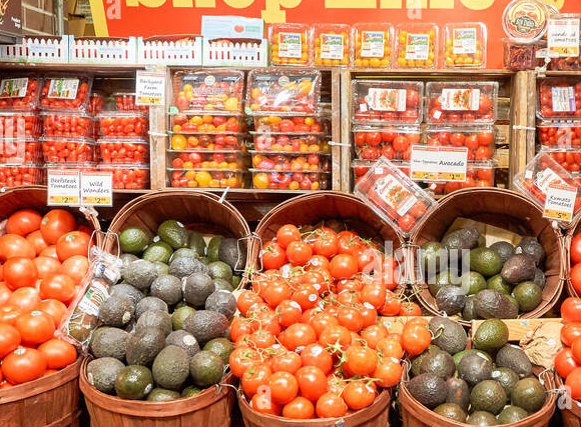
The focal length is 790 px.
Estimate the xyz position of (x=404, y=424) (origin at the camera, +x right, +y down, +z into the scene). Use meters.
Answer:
(0.38, 0.72, 2.61)

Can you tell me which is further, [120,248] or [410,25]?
[410,25]

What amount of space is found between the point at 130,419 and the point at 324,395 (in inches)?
25.2

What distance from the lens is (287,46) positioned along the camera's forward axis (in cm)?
367

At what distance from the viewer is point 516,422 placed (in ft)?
7.75

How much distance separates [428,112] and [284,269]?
0.98 meters

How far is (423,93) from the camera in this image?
353cm

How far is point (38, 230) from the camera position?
11.7 ft

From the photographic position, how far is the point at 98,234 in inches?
140

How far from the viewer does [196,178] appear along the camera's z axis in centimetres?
357

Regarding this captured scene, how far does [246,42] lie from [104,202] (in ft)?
3.07

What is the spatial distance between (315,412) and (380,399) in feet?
0.73

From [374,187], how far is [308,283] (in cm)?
56

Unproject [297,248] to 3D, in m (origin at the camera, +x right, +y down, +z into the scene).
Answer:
(0.03, 0.14, 3.21)

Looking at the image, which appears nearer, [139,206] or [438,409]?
[438,409]

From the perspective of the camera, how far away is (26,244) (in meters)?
3.47

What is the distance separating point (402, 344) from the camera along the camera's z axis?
9.29 feet

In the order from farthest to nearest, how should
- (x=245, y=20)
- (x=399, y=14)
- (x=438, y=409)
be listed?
(x=399, y=14) → (x=245, y=20) → (x=438, y=409)

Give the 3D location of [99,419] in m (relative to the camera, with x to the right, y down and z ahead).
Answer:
(-0.63, 0.69, 2.71)

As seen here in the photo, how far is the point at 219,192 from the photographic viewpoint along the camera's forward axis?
138 inches

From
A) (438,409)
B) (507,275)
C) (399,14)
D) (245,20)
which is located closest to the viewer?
(438,409)

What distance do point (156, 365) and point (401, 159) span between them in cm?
140
